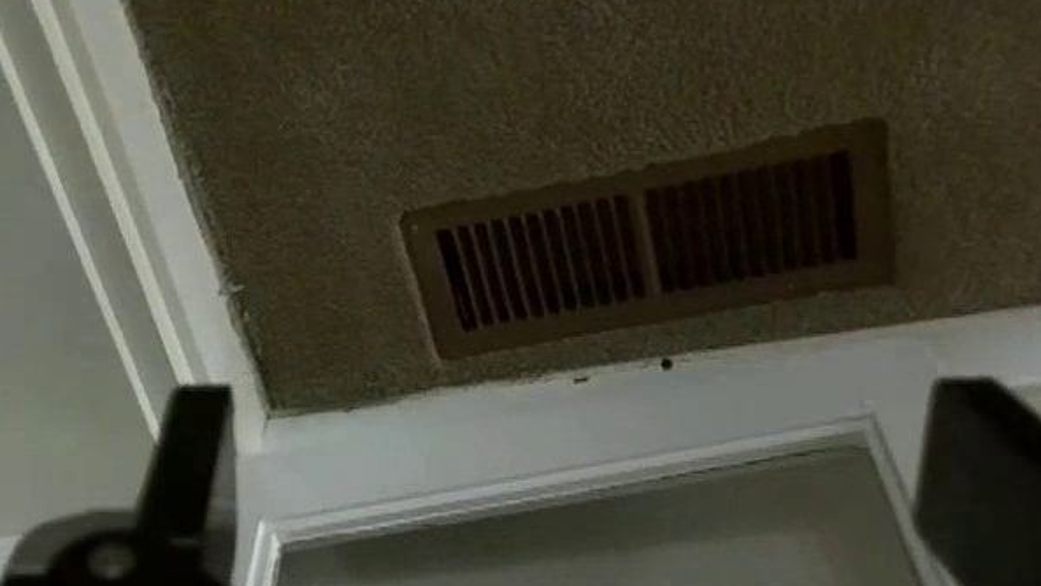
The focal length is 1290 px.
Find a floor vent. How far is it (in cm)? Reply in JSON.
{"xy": [750, 225], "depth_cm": 90.2}
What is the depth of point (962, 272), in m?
0.906
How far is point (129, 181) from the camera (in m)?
0.860
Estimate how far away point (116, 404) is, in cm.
90.6
